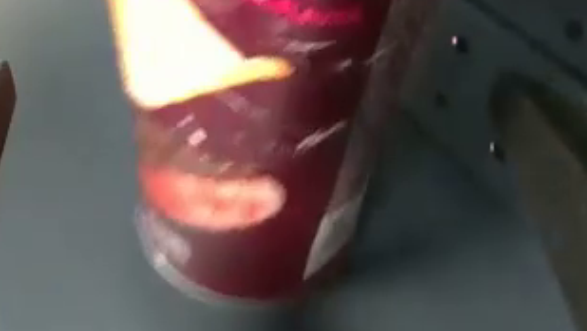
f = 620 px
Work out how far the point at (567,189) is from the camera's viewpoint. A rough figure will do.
4 in.

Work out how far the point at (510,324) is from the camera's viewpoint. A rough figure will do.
8 in.

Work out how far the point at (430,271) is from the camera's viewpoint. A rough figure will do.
8 in.

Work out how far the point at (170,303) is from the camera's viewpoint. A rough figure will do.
8 in.

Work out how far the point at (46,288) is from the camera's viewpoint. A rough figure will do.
7 in.

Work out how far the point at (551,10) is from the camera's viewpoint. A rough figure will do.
6 in.

